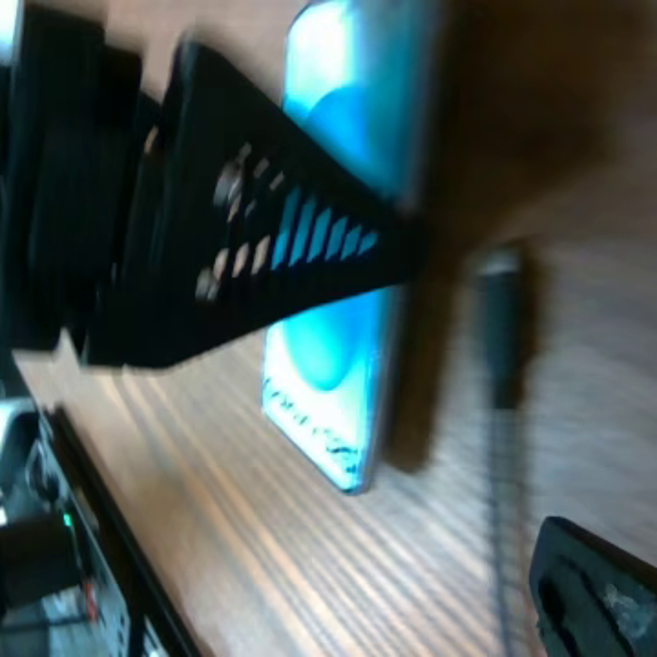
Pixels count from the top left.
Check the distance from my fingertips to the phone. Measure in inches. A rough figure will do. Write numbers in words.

Five inches.

